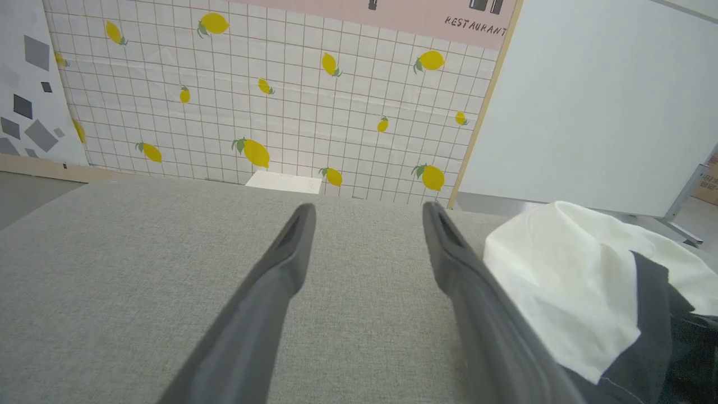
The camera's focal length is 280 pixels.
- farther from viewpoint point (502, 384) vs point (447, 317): Point (447, 317)
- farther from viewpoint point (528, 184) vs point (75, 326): Point (528, 184)
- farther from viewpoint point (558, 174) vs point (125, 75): Point (558, 174)
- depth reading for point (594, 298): 21.3 cm
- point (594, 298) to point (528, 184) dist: 111.4 cm
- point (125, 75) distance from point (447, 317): 103.8 cm
